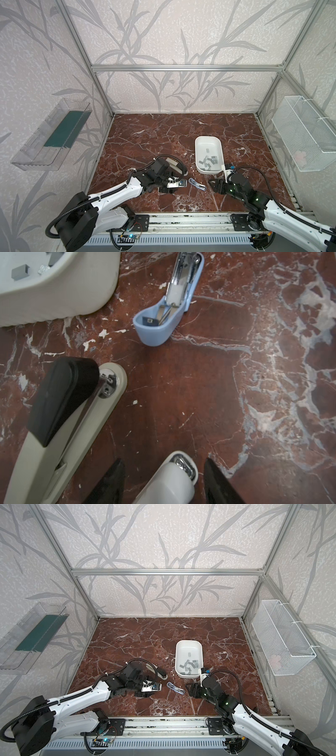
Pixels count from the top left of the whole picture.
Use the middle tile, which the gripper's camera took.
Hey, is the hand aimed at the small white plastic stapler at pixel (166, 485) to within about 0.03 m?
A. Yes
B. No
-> A
